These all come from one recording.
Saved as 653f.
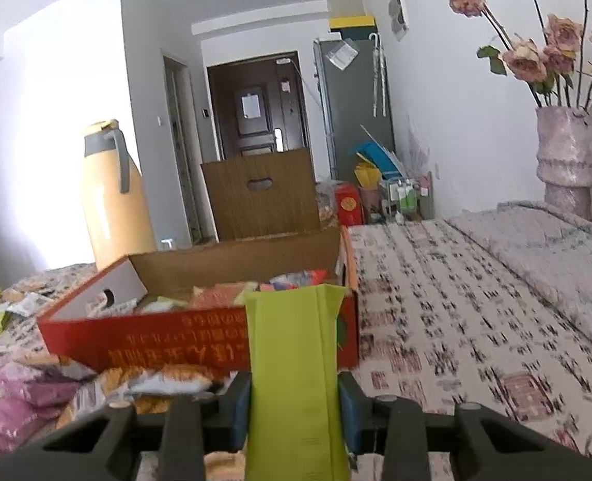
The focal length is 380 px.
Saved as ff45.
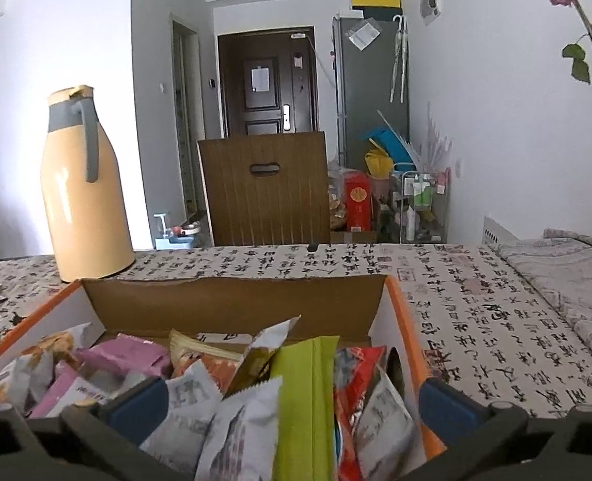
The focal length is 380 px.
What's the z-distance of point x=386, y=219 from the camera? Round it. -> Approximately 209 centimeters
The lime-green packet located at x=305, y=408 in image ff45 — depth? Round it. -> Approximately 20 centimeters
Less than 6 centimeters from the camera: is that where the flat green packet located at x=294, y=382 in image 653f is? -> No
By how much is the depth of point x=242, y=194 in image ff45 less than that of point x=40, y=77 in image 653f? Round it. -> 144 centimeters
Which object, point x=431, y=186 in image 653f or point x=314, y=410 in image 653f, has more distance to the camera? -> Point x=431, y=186 in image 653f
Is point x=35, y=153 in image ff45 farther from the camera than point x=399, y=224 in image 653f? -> Yes
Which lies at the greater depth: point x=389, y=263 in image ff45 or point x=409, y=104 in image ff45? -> Point x=409, y=104 in image ff45
